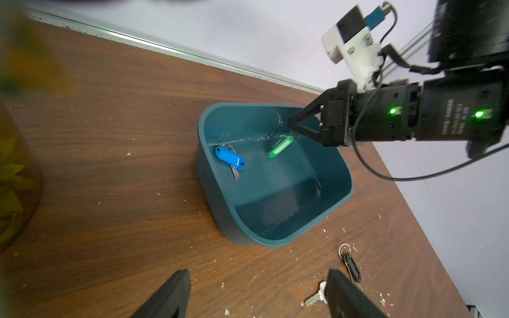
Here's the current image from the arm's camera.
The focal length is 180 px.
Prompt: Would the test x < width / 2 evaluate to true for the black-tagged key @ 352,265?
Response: no

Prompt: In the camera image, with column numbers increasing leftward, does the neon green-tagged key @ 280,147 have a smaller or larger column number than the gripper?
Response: smaller

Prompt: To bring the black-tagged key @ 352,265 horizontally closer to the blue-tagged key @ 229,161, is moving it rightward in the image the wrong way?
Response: yes

